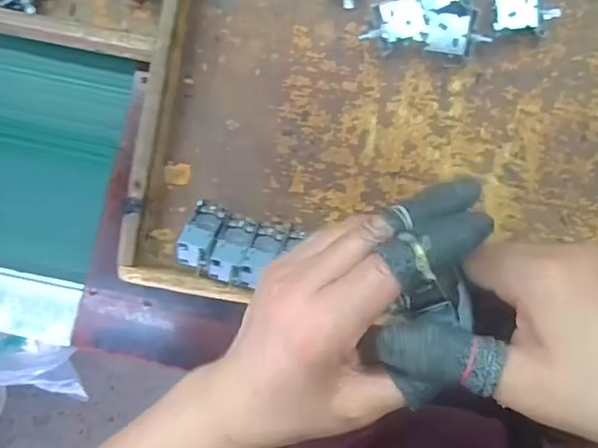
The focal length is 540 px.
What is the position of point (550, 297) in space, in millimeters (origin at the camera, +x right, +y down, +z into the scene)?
(109, 32, 225)

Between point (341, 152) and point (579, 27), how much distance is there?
0.218 meters

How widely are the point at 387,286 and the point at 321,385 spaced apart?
56 millimetres

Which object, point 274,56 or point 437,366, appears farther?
point 274,56

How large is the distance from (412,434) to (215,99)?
298 mm

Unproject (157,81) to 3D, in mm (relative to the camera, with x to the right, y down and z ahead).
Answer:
(-108, -110, 428)

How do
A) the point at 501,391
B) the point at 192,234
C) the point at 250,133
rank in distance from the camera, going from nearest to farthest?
the point at 501,391 < the point at 192,234 < the point at 250,133

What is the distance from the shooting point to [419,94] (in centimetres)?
43.7

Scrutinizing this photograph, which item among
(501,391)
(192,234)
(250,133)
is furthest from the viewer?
(250,133)

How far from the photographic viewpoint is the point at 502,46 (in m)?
0.427

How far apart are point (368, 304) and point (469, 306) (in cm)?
6.4

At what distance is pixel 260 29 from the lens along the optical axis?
44.5 centimetres

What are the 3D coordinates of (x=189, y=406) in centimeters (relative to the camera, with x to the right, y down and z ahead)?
(-5.4, 9.1, 27.1)

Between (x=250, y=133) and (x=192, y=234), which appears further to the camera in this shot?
(x=250, y=133)

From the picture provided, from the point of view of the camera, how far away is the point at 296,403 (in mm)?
247

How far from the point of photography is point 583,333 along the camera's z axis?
0.718ft

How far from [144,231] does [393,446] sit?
10.17 inches

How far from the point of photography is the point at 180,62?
44.6 centimetres

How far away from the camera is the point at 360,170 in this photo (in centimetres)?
44.4

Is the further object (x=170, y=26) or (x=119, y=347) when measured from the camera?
(x=119, y=347)

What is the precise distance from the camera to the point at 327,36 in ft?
1.457

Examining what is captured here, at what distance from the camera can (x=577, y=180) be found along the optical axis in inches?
16.71

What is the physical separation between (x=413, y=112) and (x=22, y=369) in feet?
2.361
